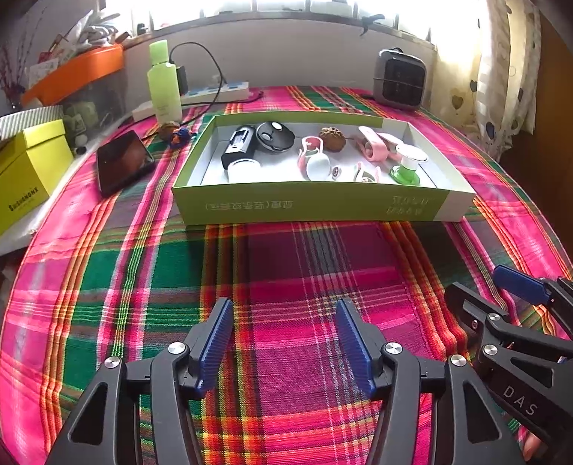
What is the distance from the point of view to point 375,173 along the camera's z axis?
0.686 feet

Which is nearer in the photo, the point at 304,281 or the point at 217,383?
the point at 217,383

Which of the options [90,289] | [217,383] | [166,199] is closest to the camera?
[217,383]

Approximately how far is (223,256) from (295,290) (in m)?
0.052

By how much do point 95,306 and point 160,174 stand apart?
0.153m

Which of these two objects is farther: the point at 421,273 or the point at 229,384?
the point at 421,273

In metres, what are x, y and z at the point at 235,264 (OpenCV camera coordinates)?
(-0.033, 0.020, 0.143)

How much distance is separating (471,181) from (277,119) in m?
0.261

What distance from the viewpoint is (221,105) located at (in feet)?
1.232

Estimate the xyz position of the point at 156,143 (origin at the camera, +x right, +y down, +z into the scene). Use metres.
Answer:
(-0.183, -0.129, 0.274)

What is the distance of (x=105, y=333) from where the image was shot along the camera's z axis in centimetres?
10.4

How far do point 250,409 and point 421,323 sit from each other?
108 mm

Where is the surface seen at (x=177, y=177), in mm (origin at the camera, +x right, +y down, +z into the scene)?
(-75, -39, 144)

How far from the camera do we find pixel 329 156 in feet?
0.762

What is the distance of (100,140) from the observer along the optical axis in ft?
1.125

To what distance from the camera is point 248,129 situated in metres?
0.229

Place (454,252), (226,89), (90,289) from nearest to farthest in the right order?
(90,289), (454,252), (226,89)

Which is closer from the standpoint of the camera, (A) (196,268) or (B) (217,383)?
(B) (217,383)

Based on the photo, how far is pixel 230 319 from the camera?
10.9 cm

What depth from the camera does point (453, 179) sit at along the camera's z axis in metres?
0.176

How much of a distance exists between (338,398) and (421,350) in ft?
0.182

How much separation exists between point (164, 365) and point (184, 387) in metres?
0.010

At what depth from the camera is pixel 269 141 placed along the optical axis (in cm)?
22.1
